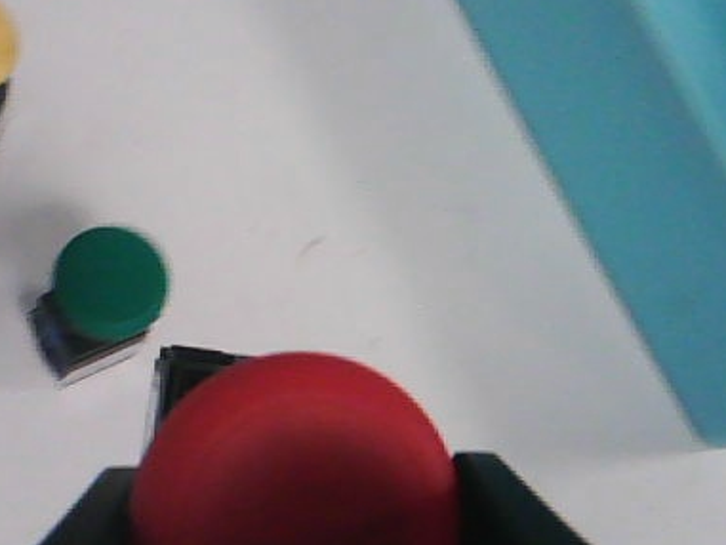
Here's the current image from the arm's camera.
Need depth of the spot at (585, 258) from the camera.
48.2 centimetres.
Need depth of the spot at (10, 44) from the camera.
32.6 centimetres.
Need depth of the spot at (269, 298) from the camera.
41.8 centimetres.
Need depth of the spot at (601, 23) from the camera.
40.8 centimetres.
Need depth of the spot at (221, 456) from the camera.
9.8 centimetres.
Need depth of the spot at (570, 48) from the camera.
43.1 centimetres.
